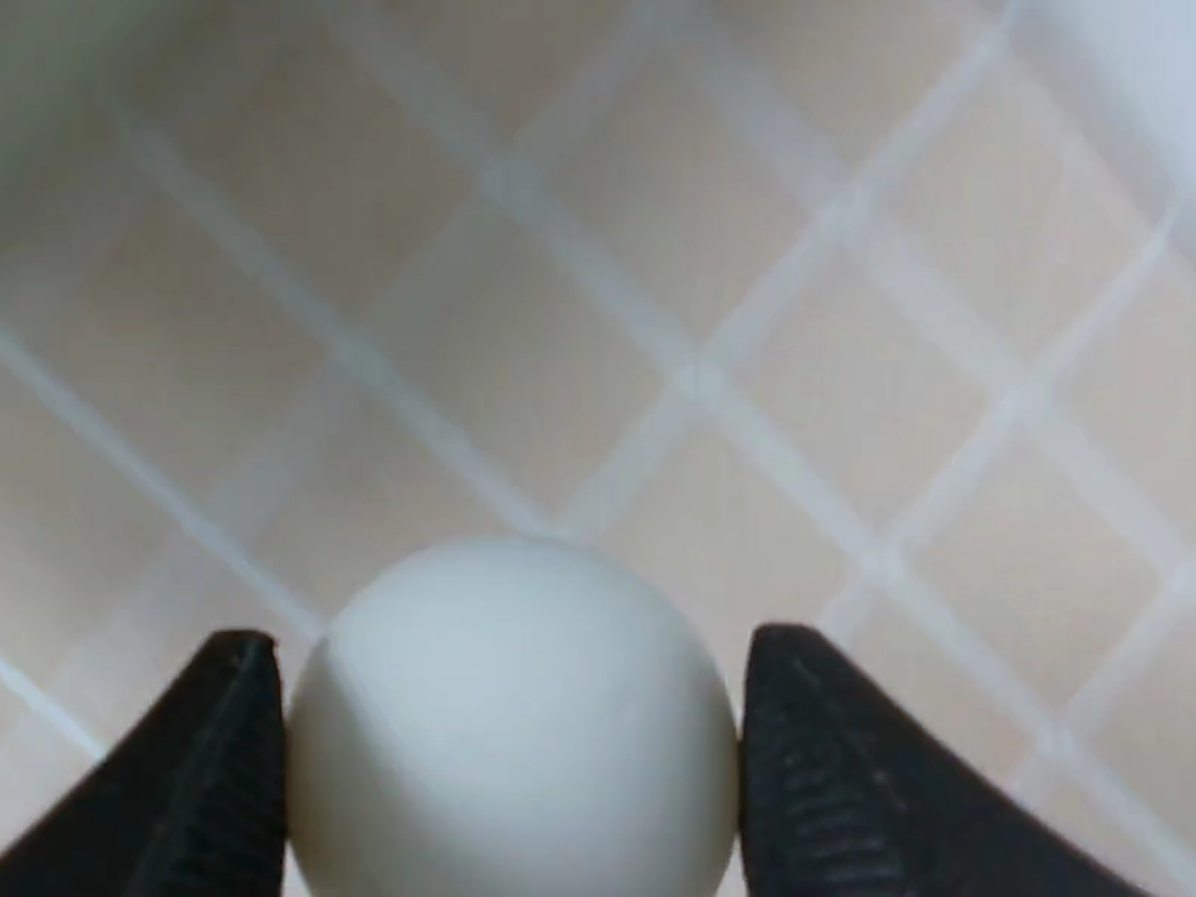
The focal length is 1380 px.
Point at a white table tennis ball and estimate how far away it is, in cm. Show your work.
Location: (513, 746)
Edge pixels: (289, 717), (731, 717)
Apparent size = 731 − 289 = 442 px
Real size ≈ 3.6 cm
Depth = focal length × real size ÷ apparent size = 1380 × 3.6 ÷ 442 = 11.2 cm
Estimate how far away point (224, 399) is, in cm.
21.5
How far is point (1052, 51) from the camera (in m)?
0.222
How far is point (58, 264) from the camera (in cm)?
20.9
